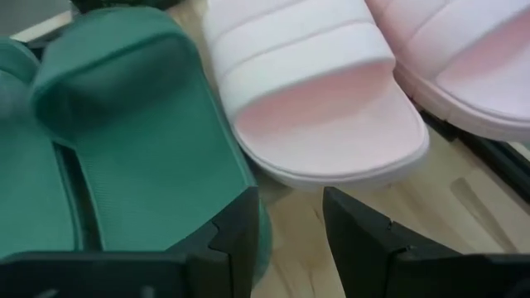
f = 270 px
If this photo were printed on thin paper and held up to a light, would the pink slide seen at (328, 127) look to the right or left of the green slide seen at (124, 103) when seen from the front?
Right
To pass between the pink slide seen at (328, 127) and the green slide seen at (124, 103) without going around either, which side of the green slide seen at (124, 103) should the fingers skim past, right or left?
Right
